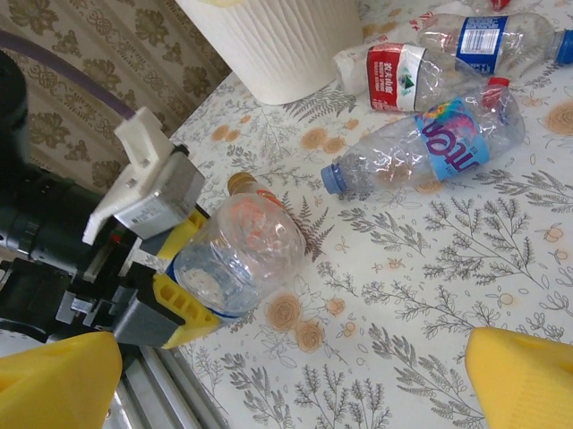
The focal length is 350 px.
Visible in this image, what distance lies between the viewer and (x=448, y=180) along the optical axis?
35.6 cm

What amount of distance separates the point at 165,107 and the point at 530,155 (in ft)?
2.256

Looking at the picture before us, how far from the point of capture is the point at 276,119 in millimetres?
573

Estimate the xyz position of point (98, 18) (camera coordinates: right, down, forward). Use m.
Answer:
(-0.349, -0.358, 0.630)

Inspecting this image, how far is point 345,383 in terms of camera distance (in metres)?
0.298

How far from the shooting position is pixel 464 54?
1.240ft

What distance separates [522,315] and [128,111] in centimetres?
31.1

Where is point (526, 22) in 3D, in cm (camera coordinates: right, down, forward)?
(24.5, -19.8, 35.6)

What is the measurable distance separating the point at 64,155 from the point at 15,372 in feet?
2.381

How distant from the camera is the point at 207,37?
20.17 inches

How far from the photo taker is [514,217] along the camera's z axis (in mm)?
305

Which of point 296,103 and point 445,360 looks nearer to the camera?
point 445,360

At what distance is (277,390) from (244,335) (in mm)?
71

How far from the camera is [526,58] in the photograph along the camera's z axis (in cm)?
37.1

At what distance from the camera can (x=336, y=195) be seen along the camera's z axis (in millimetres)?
420

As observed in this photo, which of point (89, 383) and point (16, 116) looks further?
point (16, 116)
